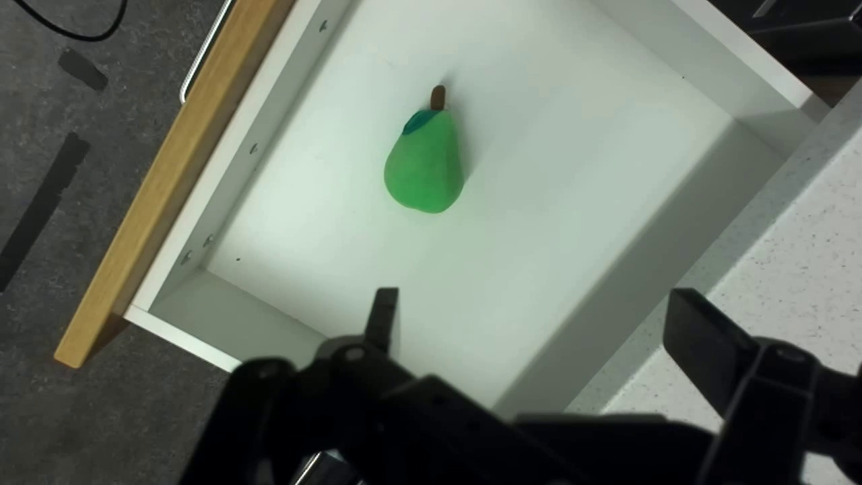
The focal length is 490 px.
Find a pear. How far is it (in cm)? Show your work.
Position in the image: (423, 172)
Endpoints: (388, 157), (457, 146)
Size in pixels = sqrt((457 - 388)^2 + (157 - 146)^2) = 70 px
Real size ≈ 5.8 cm
Distance = focal length * real size / size in pixels = 490 * 5.8 / 70 = 40.6 cm
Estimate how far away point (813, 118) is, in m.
0.325
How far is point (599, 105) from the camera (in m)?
0.414
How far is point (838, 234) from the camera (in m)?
0.280
